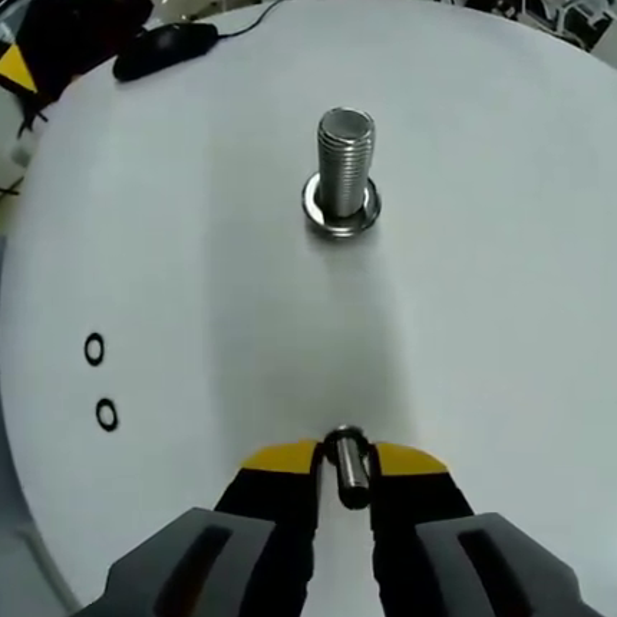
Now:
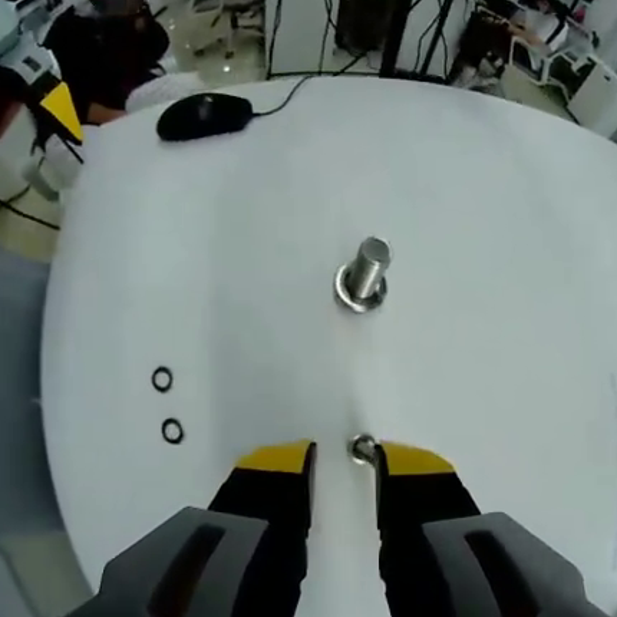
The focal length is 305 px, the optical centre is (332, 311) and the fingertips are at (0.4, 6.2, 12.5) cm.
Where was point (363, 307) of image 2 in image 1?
[347, 231]
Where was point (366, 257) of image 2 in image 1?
[332, 136]
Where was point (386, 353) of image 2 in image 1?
[382, 301]
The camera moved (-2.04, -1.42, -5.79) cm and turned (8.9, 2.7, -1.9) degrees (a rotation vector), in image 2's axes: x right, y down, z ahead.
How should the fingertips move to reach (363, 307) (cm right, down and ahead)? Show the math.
Same point in image 1: (347, 231)
Lens distortion: small
Corrected for the turn = (347, 231) rotated by (-8.9, -2.7, 1.9) degrees = (334, 280)
Parallax in x = 334 - 363 = -29 px
Pixels from centre = 334 - 332 = 2 px
Depth = (focal length · move right - pixels from centre · move ahead) / parallax = (305 · (-2.04) - 2 · (-5.79)) / (-29) = (-622.2 - (-11.58)) / (-29) = -610.62 / (-29) = 21.1 cm
Right of the camera = (x - centre x) · depth / focal length = (363 - 332) · 21.1 / 305 = 2.1 cm
Down from the camera = (y - centre y) · depth / focal length = (307 - 311) · 21.1 / 305 = -0.3 cm
Offset = (right, down, depth) - fingertips = (2.1, -0.3, 21.1) - (0.4, 6.2, 12.5) = (1.7, -6.5, 8.6) cm
Between the fingers? no
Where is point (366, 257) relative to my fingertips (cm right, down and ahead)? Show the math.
Same point in image 1: (332, 136)
Lens distortion: too large to triangulate
Estimated depth ≈ 16.0 cm
Right of the camera = (x - centre x) · depth / focal length = (366 - 332) · 16.0 / 305 = 1.8 cm
Down from the camera = (y - centre y) · depth / focal length = (257 - 311) · 16.0 / 305 = -2.8 cm
Offset = (right, down, depth) - fingertips = (1.8, -2.8, 16.0) - (0.4, 6.2, 12.5) = (1.4, -9.0, 3.5) cm
Between the fingers? no
